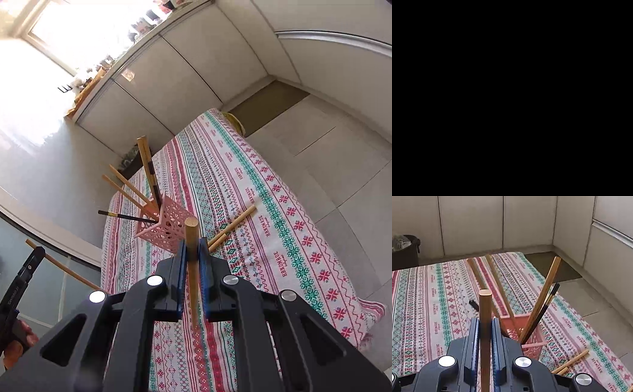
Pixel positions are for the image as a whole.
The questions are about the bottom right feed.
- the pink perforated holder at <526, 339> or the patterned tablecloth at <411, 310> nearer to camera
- the pink perforated holder
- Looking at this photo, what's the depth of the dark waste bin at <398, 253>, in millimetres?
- 831 mm
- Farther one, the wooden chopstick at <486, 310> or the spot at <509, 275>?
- the spot at <509, 275>
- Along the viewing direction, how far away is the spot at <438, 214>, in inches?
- 41.0 in
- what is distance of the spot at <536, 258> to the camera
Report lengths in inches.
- 56.0 in
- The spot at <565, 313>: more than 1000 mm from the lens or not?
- no
